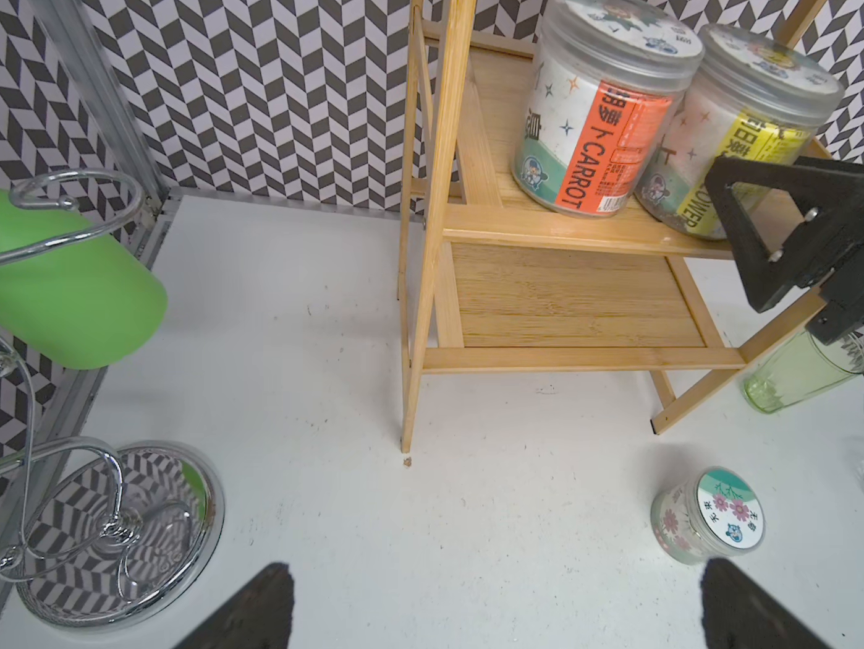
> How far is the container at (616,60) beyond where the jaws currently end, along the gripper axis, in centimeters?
Around 16.3 cm
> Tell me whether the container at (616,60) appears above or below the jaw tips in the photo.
Above
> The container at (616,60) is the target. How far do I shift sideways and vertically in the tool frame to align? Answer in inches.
Right 2.5 in / up 4.2 in
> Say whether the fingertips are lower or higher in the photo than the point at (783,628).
Higher
